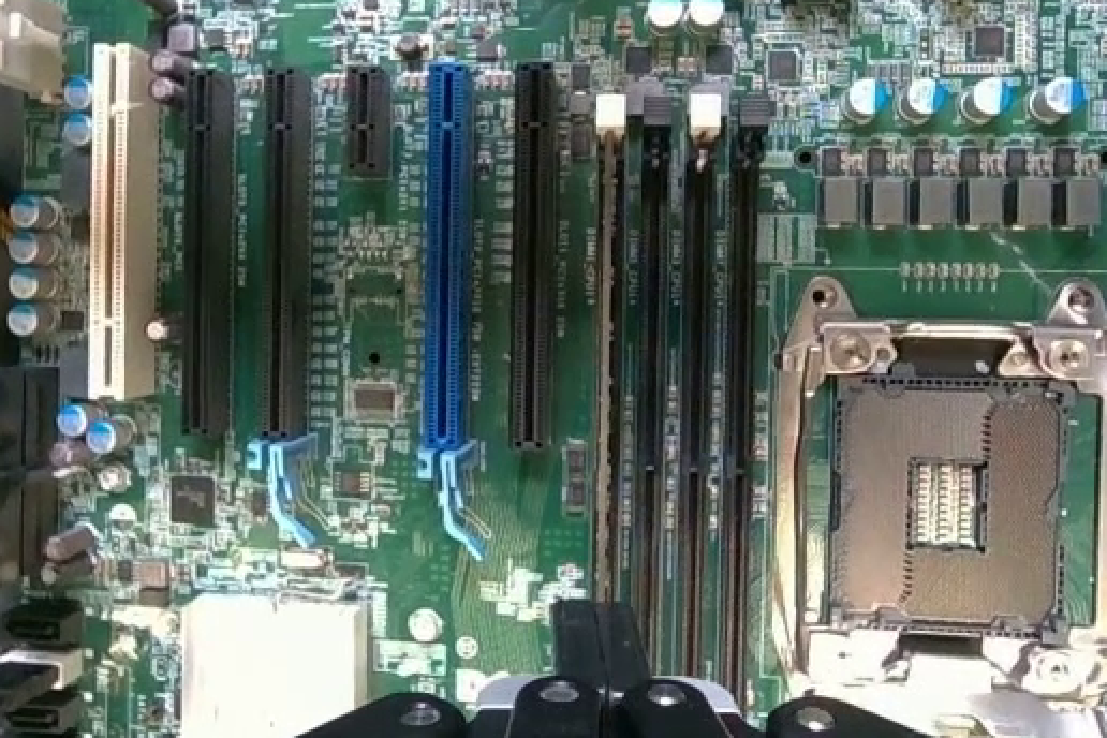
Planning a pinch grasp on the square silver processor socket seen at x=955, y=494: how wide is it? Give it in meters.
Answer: 0.047 meters
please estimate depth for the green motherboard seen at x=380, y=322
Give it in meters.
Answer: 0.210 meters
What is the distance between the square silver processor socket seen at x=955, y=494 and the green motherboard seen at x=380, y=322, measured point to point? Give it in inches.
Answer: 5.6 inches
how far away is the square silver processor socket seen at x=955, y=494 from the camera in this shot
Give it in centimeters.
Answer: 19.3 centimeters
